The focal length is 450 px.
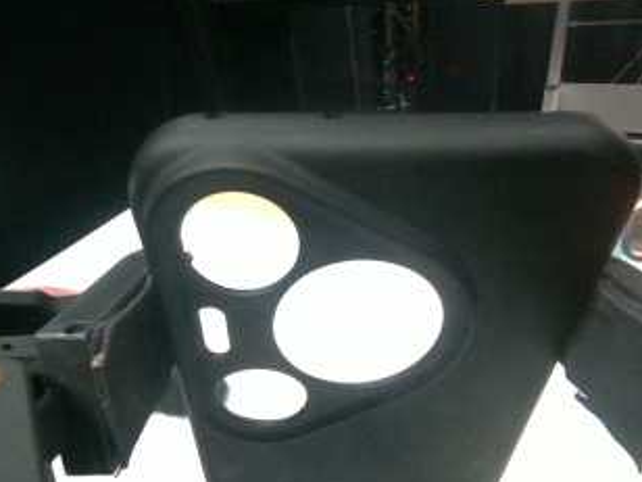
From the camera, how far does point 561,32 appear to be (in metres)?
1.383

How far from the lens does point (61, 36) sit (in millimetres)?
1086

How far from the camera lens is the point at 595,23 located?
4.657ft

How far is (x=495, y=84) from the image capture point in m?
1.608

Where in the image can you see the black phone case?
[386, 307]

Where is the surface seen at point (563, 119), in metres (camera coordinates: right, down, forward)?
(0.036, -0.018, 0.066)

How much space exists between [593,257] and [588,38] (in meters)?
1.736

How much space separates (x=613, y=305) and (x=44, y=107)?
1.273 metres

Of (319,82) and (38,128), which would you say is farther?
(319,82)

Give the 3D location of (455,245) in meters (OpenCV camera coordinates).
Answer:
(0.021, 0.001, 0.071)

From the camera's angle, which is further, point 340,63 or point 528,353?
point 340,63

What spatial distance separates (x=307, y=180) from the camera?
0.066 m

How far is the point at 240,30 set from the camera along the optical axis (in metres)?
1.410

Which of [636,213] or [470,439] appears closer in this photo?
[470,439]

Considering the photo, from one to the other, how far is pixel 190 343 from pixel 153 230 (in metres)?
0.024

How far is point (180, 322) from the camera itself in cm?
8.1

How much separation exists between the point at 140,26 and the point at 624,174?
1.459m

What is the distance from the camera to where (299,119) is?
6.8 centimetres
